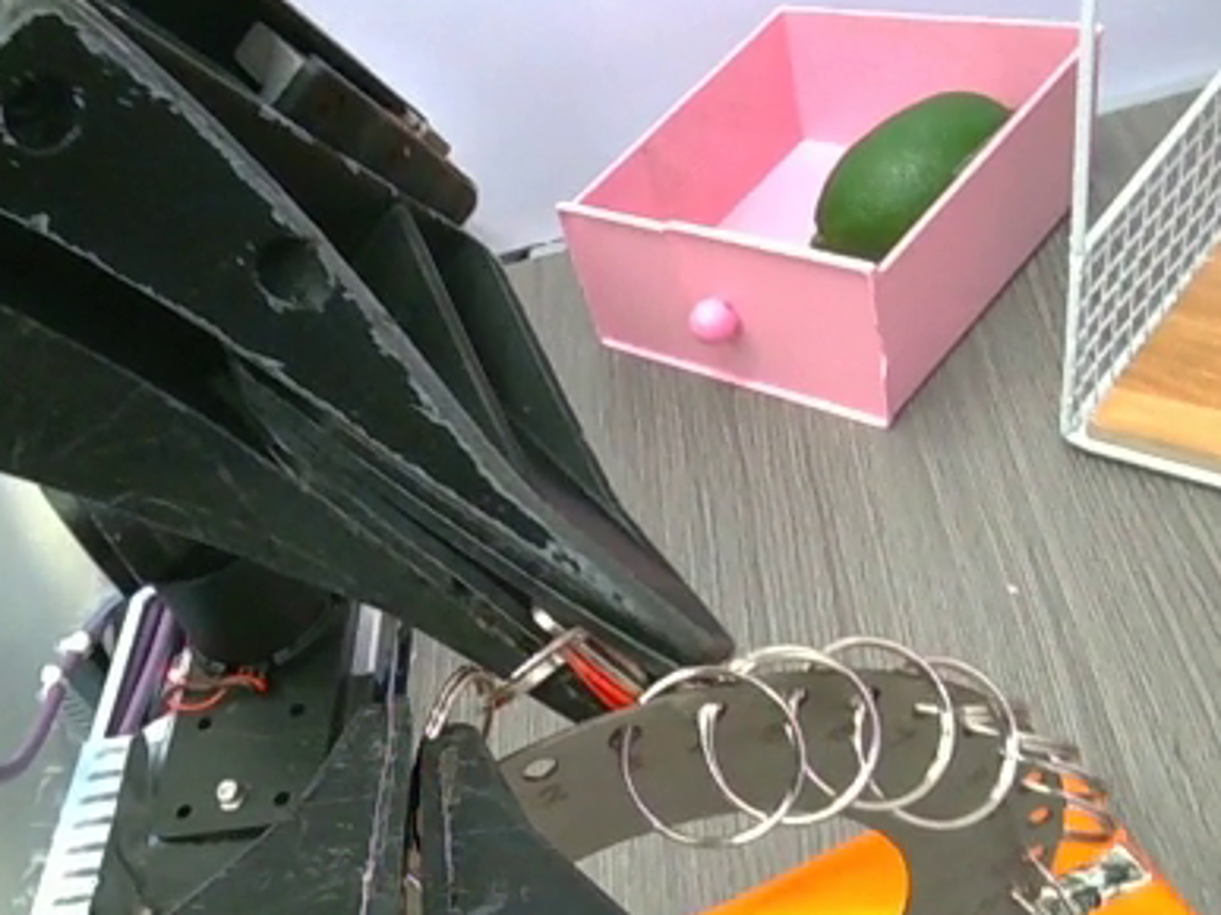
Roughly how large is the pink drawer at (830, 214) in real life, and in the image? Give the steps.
Real span ≈ 19.4 cm
Endpoints: (576, 200), (1051, 228)
Apparent span = √((1051 - 576)² + (228 - 200)²) = 476 px
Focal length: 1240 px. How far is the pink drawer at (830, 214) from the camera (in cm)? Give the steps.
Distance from the camera = focal length × real span / apparent span = 1240 × 19.4 / 476 = 50.5 cm
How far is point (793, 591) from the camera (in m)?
0.439
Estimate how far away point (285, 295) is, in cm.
14.2
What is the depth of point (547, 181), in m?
0.691
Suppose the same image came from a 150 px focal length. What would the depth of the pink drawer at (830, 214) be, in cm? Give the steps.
Distance from the camera = focal length × real span / apparent span = 150 × 19.4 / 476 = 6.1 cm
